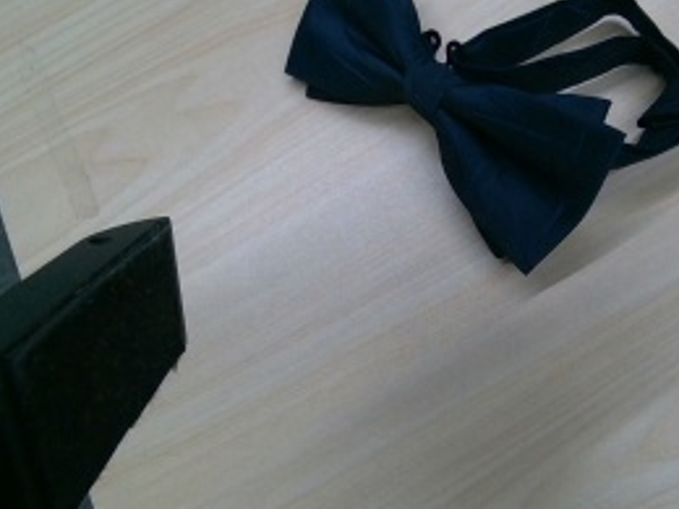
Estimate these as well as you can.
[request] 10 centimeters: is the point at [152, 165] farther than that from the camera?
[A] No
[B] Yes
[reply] B
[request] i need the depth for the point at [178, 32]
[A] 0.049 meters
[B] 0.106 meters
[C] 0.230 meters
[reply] C
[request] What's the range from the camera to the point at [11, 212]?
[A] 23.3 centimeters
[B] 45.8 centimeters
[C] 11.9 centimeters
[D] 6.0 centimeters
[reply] A
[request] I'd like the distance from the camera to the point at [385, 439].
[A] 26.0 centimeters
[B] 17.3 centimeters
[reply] B
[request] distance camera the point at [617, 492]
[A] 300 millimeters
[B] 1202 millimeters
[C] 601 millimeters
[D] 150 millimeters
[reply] D
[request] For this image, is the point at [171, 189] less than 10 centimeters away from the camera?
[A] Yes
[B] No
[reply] B
